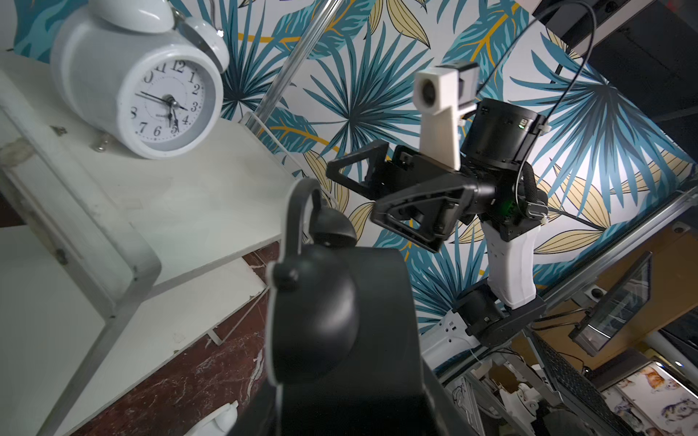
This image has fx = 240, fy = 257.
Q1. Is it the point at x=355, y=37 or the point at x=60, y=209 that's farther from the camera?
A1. The point at x=355, y=37.

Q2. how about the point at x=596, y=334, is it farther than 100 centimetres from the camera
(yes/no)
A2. No.

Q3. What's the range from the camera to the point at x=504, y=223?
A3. 30.3 centimetres.

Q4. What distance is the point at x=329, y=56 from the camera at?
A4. 77.3 centimetres.

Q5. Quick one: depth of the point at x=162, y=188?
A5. 18.2 centimetres.

